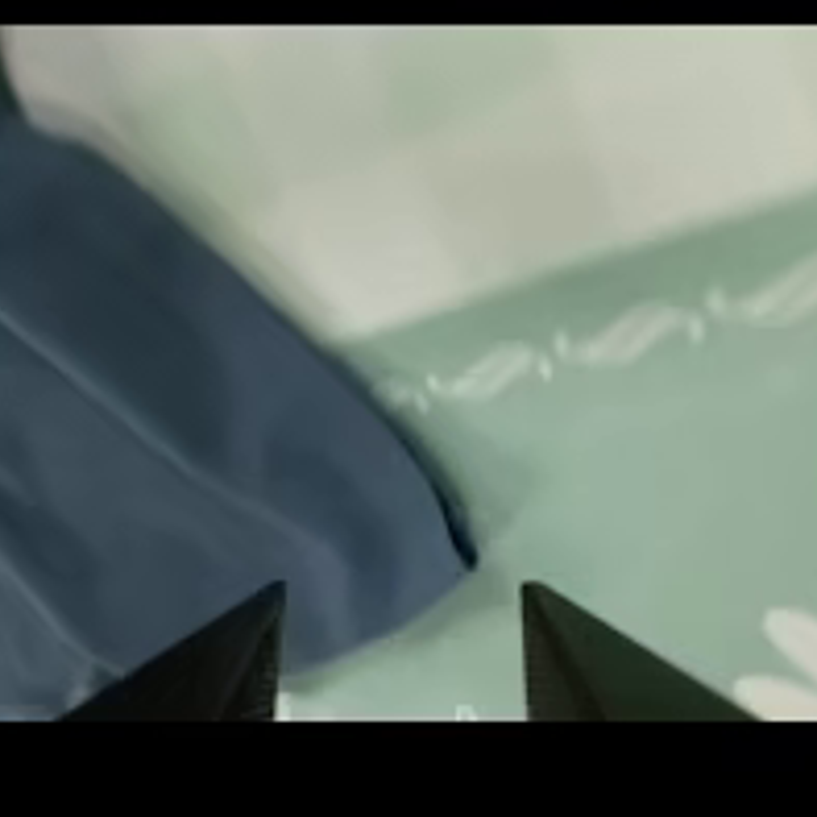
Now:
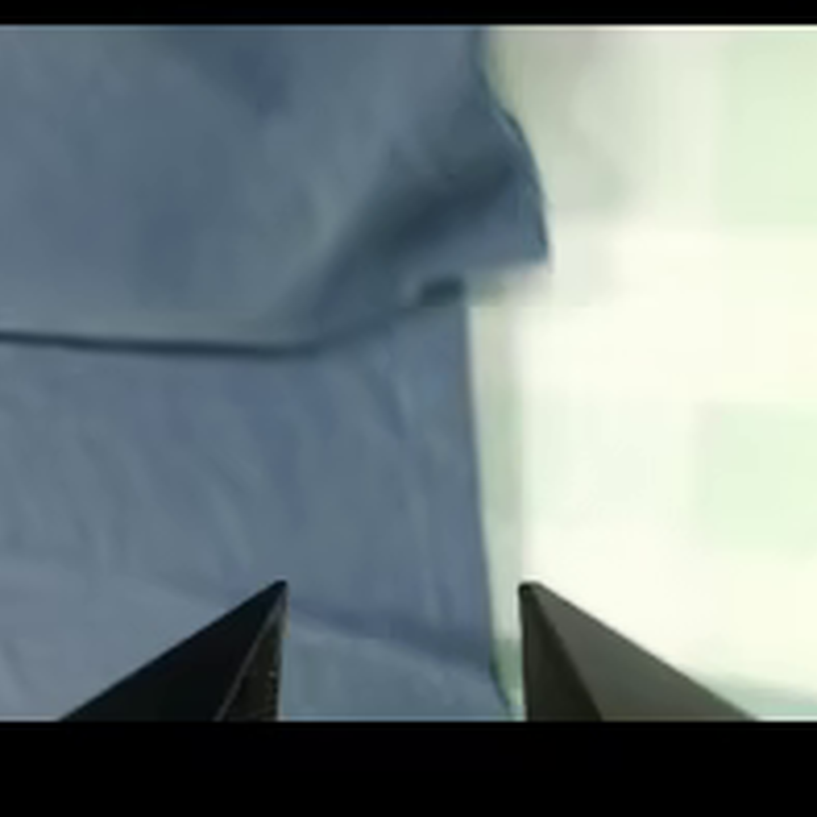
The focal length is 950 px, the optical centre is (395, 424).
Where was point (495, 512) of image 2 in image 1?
[289, 233]
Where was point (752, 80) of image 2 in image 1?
out of view
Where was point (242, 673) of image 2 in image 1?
on the gripper
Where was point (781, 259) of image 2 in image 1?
out of view
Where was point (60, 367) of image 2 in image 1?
out of view
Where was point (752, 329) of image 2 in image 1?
out of view
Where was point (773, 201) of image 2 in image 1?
out of view
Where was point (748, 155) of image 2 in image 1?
out of view
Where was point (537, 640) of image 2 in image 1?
on the gripper
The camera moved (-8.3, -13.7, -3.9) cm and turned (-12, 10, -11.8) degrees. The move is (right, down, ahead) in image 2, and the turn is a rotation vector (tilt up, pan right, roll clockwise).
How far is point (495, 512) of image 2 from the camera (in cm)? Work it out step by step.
Same point in image 1: (289, 233)
Lens distortion: small
Without the rotation = (289, 233) rotated by (12, -10, 11.8) degrees = (171, -34)
Parallax in y = -34 − 512 = -546 px
Pixels from centre = -34 − 424 = -458 px
Depth = (focal length × move down − pixels from centre × move ahead) ÷ parallax = (950 × (-13.7) − (-458) × (-3.9)) ÷ (-546) = (-13015 − 1786.2) ÷ (-546) = -14801.2 ÷ (-546) = 27.1 cm
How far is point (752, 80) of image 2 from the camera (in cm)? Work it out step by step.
Same point in image 1: out of view, so can't triangulate
Estimated depth ≈ 18.9 cm
